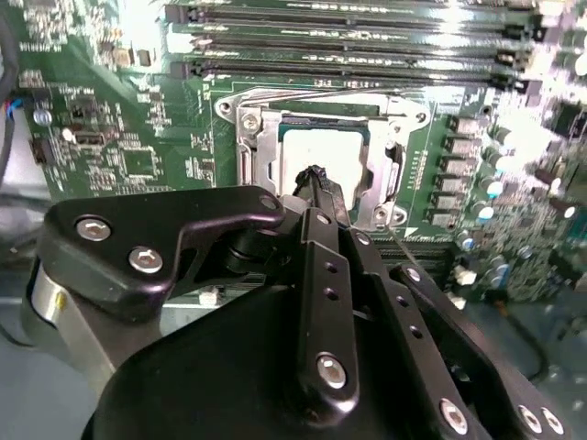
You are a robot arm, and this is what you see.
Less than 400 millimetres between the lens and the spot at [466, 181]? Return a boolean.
true
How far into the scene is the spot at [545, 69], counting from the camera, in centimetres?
15.0
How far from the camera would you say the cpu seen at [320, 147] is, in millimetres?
175
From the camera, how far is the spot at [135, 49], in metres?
0.160
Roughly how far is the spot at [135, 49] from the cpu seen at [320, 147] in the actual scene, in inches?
3.7
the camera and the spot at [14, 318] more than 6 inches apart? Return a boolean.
true
